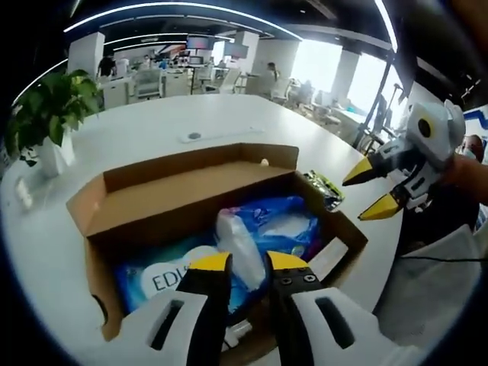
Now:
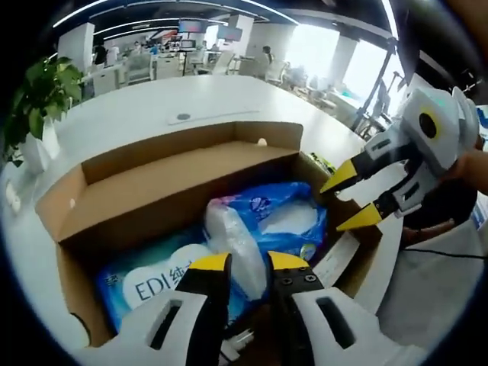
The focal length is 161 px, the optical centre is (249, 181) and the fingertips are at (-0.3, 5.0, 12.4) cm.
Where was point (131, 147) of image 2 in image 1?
[150, 163]
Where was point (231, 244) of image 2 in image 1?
[235, 245]
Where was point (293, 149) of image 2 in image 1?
[290, 168]
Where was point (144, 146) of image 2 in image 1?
[161, 163]
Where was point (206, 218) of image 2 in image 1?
[216, 224]
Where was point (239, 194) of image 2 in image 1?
[244, 206]
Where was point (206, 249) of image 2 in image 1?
[214, 249]
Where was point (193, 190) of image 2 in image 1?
[207, 201]
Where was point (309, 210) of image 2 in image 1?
[303, 219]
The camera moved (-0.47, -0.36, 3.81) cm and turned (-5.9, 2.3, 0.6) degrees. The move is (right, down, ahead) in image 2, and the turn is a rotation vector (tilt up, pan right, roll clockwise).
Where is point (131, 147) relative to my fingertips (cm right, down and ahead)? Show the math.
Same point in image 1: (150, 163)
Lens distortion: too large to triangulate
Depth ≈ 19.5 cm
Right of the camera ≈ -18.2 cm
Down from the camera ≈ -5.3 cm
Offset = (right, down, depth) - fingertips = (-18.2, -5.3, 19.5) - (-0.3, 5.0, 12.4) = (-17.9, -10.3, 7.1) cm
Is that point where the fingertips would close? no
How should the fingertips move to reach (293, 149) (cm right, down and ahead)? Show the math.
Same point in image 1: (290, 168)
Lens distortion: small
Corrected for the turn = (290, 168) rotated by (5.9, -2.3, -0.6) degrees = (283, 151)
Parallax in x = 283 - 293 = -10 px
Pixels from centre = 283 - 249 = 34 px
Depth = (focal length · move right - pixels from centre · move ahead) / parallax = (161 · (-0.47) - 34 · 3.81) / (-10) = (-75.67 - 129.54) / (-10) = -205.21 / (-10) = 20.5 cm
Right of the camera ≈ 5.9 cm
Down from the camera ≈ -4.3 cm
Offset = (right, down, depth) - fingertips = (5.9, -4.3, 20.5) - (-0.3, 5.0, 12.4) = (6.2, -9.3, 8.1) cm
Is that point where the fingertips would close? no
